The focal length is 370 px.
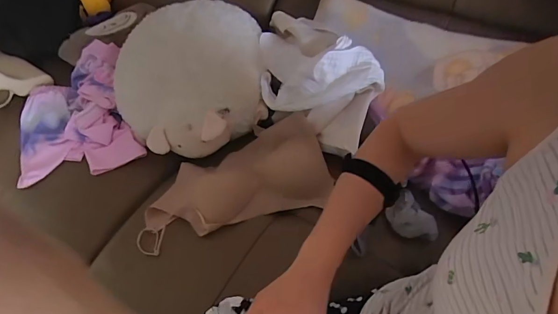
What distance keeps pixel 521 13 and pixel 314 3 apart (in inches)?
18.60

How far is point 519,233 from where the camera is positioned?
0.829ft

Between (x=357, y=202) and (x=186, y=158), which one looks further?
(x=186, y=158)

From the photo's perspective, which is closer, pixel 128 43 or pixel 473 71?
pixel 473 71

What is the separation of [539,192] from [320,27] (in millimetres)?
587

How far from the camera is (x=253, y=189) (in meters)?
0.702

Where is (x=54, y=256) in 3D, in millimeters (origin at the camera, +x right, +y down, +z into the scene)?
(-622, 276, 1032)

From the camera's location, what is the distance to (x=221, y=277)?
0.712 metres

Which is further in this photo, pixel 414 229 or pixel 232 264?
pixel 232 264

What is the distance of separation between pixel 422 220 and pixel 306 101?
0.293 m

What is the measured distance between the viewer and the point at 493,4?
664 millimetres

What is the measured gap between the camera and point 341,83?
0.661 metres

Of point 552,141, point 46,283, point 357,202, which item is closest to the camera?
point 552,141

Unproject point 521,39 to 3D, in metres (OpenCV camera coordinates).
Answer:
(0.431, -0.209, 0.661)

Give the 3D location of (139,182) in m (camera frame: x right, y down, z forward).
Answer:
(-0.293, 0.053, 0.778)

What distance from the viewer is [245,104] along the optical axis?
746 mm

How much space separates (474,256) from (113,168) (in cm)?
69.9

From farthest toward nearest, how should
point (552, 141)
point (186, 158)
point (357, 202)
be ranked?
point (186, 158)
point (357, 202)
point (552, 141)

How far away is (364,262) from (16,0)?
1.126 m

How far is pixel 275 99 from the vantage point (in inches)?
29.95

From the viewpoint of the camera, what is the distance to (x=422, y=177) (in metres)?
0.665

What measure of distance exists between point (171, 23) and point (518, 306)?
71.4 cm

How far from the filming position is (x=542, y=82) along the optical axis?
0.291m
